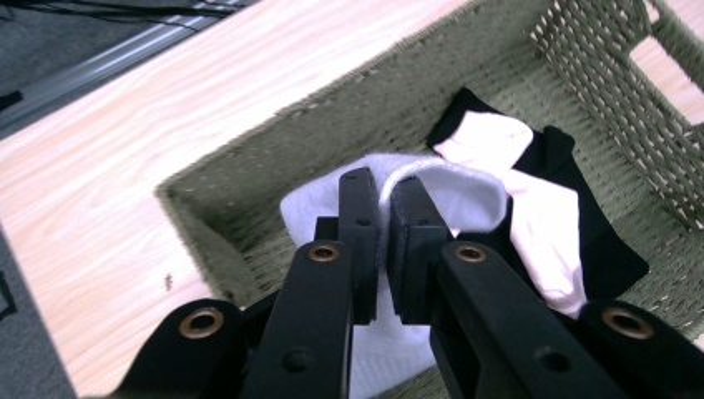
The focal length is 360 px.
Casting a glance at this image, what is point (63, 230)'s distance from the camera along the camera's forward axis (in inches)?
13.63

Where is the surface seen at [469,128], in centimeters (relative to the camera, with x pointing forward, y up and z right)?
(34.7, 6.8, 11.3)

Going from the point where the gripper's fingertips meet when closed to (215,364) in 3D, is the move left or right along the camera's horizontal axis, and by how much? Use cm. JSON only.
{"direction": "left", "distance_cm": 3.0}

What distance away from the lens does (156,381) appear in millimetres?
50

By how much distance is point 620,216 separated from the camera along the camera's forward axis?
346mm

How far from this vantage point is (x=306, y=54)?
391 mm

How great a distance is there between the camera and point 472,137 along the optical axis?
345mm

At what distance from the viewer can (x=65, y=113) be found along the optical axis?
0.374m

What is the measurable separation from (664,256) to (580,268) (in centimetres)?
8.6

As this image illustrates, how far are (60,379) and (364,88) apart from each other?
1094 millimetres

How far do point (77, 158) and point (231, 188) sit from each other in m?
0.198

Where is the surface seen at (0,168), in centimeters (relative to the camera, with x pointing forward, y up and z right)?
(36.0, 3.1, -35.3)

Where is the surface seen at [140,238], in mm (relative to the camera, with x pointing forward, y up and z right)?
(345, -37, -204)

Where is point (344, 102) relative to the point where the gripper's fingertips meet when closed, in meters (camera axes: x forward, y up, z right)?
(0.165, 0.077, -0.016)

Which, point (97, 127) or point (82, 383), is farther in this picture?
point (97, 127)

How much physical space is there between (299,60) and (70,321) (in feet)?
1.103

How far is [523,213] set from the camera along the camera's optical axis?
1.009 ft

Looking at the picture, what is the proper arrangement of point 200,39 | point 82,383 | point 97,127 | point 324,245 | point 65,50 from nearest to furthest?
1. point 324,245
2. point 82,383
3. point 97,127
4. point 200,39
5. point 65,50

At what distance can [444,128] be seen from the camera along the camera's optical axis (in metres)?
0.354

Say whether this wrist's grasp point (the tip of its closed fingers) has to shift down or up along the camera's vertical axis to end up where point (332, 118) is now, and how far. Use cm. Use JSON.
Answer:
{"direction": "up", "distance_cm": 6.7}

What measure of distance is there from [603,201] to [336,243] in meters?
0.366

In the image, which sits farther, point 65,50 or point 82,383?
point 65,50

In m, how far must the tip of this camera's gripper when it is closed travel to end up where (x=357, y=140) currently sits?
0.256

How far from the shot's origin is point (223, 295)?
0.719ft

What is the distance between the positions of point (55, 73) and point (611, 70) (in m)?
1.405

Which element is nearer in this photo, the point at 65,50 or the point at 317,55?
the point at 317,55

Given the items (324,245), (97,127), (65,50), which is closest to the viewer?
(324,245)
